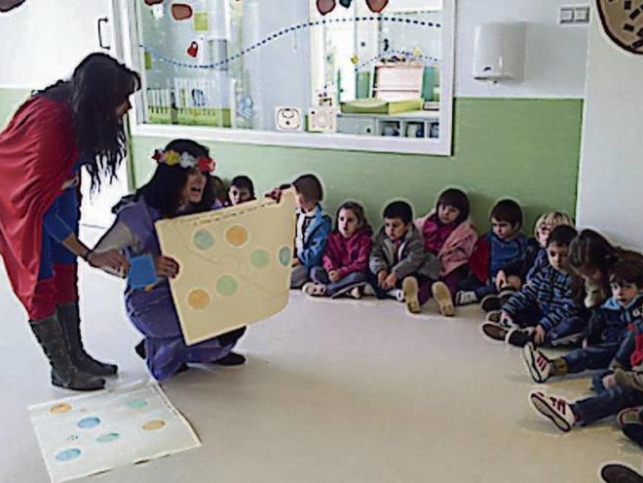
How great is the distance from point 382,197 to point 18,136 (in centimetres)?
227

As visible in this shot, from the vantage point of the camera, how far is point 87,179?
5.83 metres

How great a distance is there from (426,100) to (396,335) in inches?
61.7

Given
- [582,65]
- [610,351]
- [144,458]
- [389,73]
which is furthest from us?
[389,73]

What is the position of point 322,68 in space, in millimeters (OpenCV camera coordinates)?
(10, -1053, 4792)

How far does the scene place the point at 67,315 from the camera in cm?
302

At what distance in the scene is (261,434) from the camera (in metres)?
2.63

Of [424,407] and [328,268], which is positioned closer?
[424,407]

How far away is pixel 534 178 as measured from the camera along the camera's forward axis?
399 cm

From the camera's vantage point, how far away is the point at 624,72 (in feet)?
10.9

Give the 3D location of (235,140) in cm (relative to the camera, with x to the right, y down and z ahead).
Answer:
(-56, -65, 510)

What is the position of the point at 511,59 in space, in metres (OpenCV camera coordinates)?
(0.95, -0.91, 3.89)

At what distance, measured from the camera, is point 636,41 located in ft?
10.7

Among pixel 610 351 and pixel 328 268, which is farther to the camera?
pixel 328 268

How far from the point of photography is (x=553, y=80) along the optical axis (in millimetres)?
3845

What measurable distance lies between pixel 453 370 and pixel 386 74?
2.17 m

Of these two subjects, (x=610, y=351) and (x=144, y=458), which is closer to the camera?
(x=144, y=458)

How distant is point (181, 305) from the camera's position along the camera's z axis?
2877mm

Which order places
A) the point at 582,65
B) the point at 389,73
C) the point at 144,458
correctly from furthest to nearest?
1. the point at 389,73
2. the point at 582,65
3. the point at 144,458

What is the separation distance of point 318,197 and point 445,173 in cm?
74

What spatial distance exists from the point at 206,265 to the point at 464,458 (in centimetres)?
116

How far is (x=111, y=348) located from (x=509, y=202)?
2.05 meters

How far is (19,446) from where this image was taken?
2.59 m
